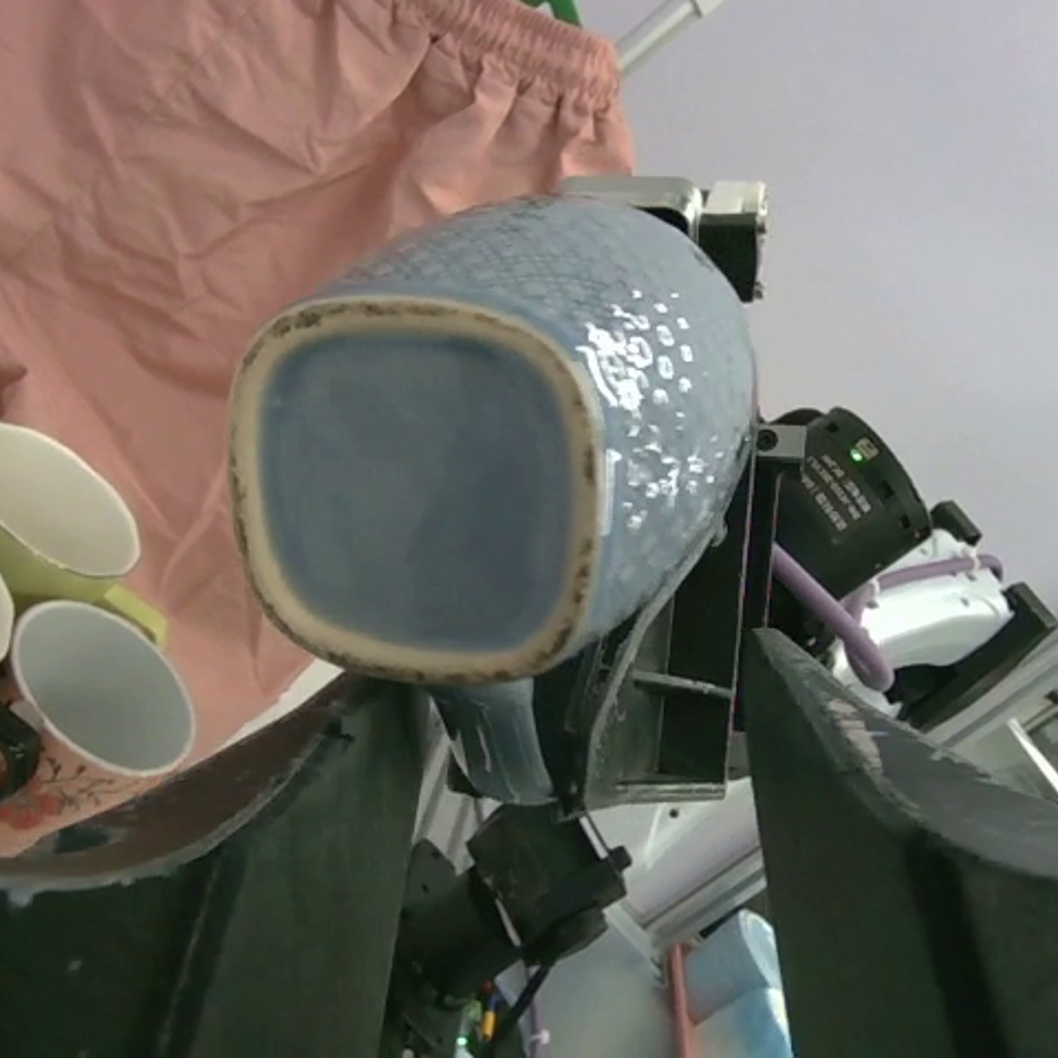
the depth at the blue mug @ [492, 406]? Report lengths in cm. About 9.4 cm.
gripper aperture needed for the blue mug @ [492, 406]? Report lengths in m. About 0.047 m.
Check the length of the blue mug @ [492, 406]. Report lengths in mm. About 71 mm.
